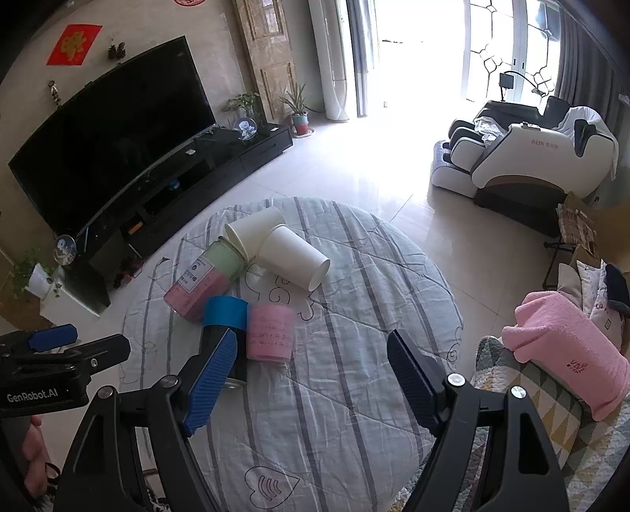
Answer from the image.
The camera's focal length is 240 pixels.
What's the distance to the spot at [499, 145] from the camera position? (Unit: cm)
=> 92.7 cm
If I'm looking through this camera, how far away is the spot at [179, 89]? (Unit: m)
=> 1.157 m
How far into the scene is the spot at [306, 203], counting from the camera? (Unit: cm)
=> 46.6 cm
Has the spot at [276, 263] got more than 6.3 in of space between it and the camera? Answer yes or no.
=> yes
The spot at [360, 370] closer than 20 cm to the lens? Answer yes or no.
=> no
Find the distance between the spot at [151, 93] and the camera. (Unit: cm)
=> 103.0 cm
